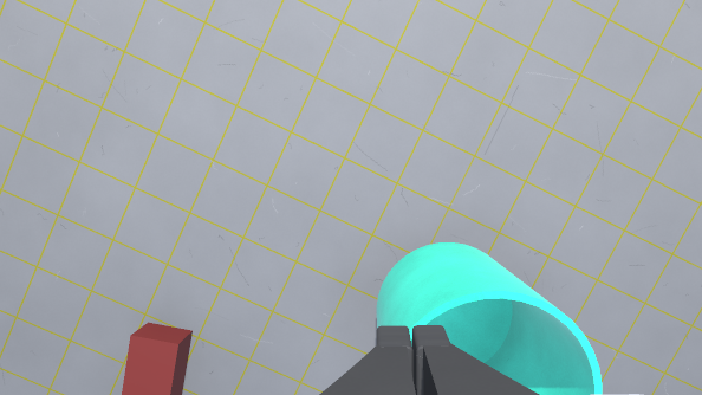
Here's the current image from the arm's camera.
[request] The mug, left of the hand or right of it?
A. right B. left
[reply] A
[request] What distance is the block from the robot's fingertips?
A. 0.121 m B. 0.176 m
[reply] B
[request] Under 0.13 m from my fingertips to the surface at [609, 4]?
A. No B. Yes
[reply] A
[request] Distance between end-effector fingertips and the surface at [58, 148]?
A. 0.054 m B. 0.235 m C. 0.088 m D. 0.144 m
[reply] B
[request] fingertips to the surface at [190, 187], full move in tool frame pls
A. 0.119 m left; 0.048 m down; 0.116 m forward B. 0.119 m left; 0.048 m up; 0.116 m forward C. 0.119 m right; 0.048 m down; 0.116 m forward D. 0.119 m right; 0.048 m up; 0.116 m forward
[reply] B
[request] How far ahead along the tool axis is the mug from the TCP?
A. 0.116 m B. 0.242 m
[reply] A
